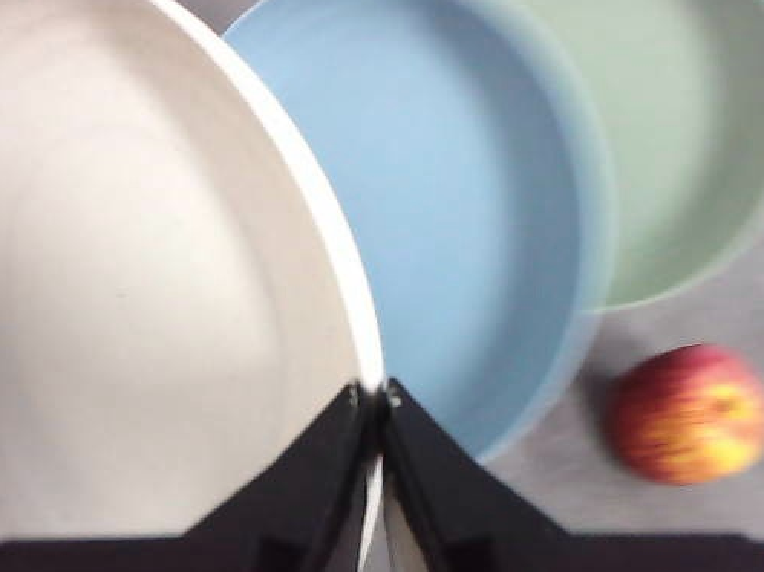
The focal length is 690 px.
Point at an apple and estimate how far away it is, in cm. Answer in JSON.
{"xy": [689, 413], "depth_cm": 36.4}
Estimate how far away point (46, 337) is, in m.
0.20
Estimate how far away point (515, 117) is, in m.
0.25
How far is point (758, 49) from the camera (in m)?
0.31
